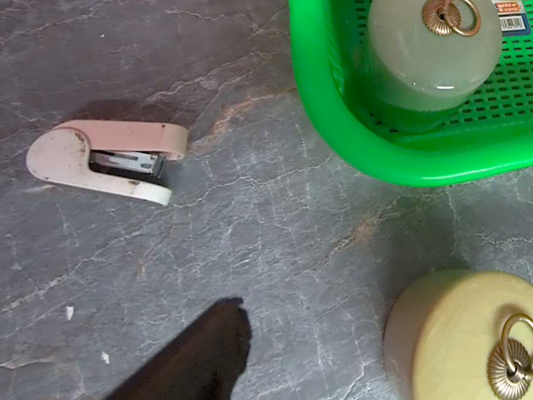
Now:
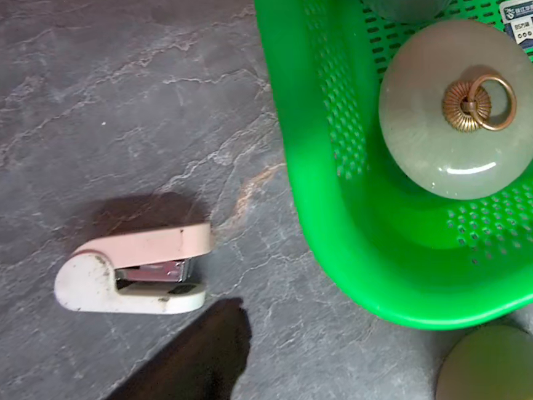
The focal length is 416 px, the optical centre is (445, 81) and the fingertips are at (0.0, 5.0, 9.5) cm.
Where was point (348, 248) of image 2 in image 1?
[338, 109]
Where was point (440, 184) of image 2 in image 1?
[413, 76]
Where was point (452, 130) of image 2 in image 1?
[428, 32]
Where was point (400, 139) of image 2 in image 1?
[385, 36]
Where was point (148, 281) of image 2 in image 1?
[120, 168]
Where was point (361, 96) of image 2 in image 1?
[344, 36]
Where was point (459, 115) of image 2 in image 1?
[434, 21]
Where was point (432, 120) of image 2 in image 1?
[412, 23]
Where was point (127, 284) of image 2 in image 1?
[99, 168]
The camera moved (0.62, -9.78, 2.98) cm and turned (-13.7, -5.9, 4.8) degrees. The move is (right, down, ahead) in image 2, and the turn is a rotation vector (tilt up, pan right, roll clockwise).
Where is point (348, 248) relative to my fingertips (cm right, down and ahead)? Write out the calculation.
Match in image 1: (338, 109)
Lens distortion: small
With the camera's turn undone = (338, 109) rotated by (13.7, 5.9, -4.8) degrees = (380, 16)
Disparity in y = 16 - 248 = -232 px
Pixels from centre = 16 - 81 = -65 px
Depth = (focal length × move down - pixels from centre × move ahead) / disparity = (416 × (-9.78) - (-65) × 2.98) / (-232) = (-4068.48 - (-193.7)) / (-232) = -3874.78 / (-232) = 16.7 cm
Right of the camera ≈ -3.9 cm
Down from the camera ≈ 6.3 cm
From the fingertips = (right, down, depth) - fingertips = (-3.9, 6.3, 16.7) - (0.0, 5.0, 9.5) = (-3.9, 1.3, 7.2) cm
Would the fingertips close on that exact spot? no
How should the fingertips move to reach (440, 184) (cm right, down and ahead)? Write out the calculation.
Match in image 1: (413, 76)
Lens distortion: small
With the camera's turn undone = (413, 76) rotated by (13.7, 5.9, -4.8) degrees = (451, -25)
Disparity in y = -25 - 184 = -209 px
Pixels from centre = -25 - 81 = -106 px
Depth = (focal length × move down - pixels from centre × move ahead) / disparity = (416 × (-9.78) - (-106) × 2.98) / (-209) = (-4068.48 - (-315.88)) / (-209) = -3752.6 / (-209) = 18.0 cm
Right of the camera ≈ -0.2 cm
Down from the camera ≈ 4.2 cm
From the fingertips = (right, down, depth) - fingertips = (-0.2, 4.2, 18.0) - (0.0, 5.0, 9.5) = (-0.2, -0.8, 8.5) cm
Would the fingertips close on that exact spot? no
